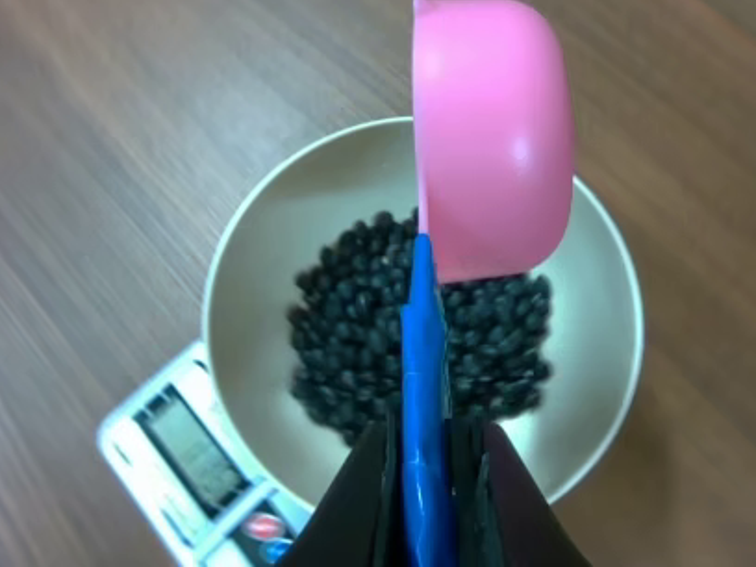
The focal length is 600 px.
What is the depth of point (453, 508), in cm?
7.6
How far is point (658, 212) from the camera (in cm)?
36.4
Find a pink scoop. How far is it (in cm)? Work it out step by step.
Position in the image: (491, 106)
Edges: (415, 140), (574, 129)
Size in pixels = √((574 − 415)² + (140 − 129)²) = 159 px
Actual size ≈ 3.5 cm
Distance = focal length × actual size / size in pixels = 600 × 3.5 / 159 = 13.2 cm
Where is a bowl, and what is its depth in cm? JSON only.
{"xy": [347, 178], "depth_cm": 27.8}
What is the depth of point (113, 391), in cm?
31.1
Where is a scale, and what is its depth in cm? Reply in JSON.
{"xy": [228, 521], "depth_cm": 27.2}
